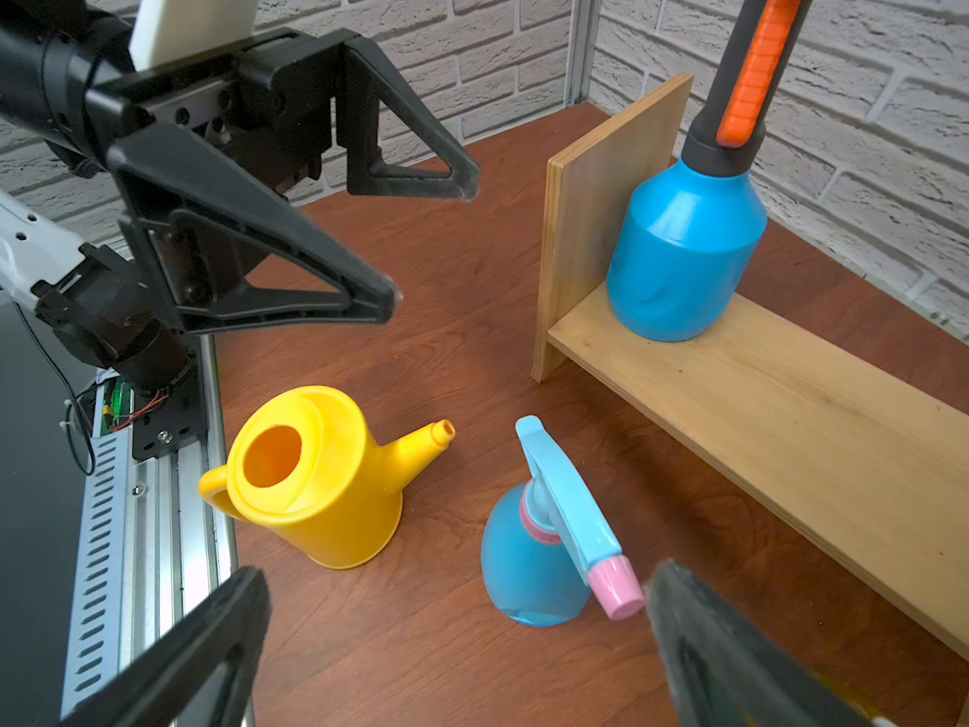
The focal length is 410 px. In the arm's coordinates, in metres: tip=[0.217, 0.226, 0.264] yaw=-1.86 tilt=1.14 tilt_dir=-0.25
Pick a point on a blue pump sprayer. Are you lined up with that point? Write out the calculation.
Blue pump sprayer: at (562, 531)
Going straight down, the gripper lands at: (491, 669)
Error right in the picture ≈ 0.032 m
Error up in the picture ≈ 0.029 m
Picture right, in the arm's axes = (cos(yaw), sin(yaw)) = (cos(-1.86), sin(-1.86)) = (-0.285, -0.958)
Picture up, in the arm's axes = (-sin(yaw), cos(yaw)) = (0.958, -0.285)
Move = error right · picture right + error up · picture up = 0.032 · (-0.285, -0.958) + 0.029 · (0.958, -0.285) = (0.019, -0.039) m
Goal = tip + move = (0.217, 0.226) + (0.019, -0.039) = (0.236, 0.187) m
Distance to move = √(0.019² + (-0.039)²) = 0.043 m
Lined up (within 0.02 m)? 0.043 ≥ 0.02, so no
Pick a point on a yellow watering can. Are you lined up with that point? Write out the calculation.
Yellow watering can: at (307, 478)
Going straight down, the gripper lands at: (491, 669)
Error right in the picture ≈ -0.112 m
Error up in the picture ≈ 0.086 m
Picture right, in the arm's axes = (cos(yaw), sin(yaw)) = (cos(-1.86), sin(-1.86)) = (-0.285, -0.958)
Picture up, in the arm's axes = (-sin(yaw), cos(yaw)) = (0.958, -0.285)
Move = error right · picture right + error up · picture up = -0.112 · (-0.285, -0.958) + 0.086 · (0.958, -0.285) = (0.114, 0.083) m
Goal = tip + move = (0.217, 0.226) + (0.114, 0.083) = (0.331, 0.309) m
Distance to move = √(0.114² + 0.083²) = 0.141 m
Lined up (within 0.02 m)? 0.141 ≥ 0.02, so no
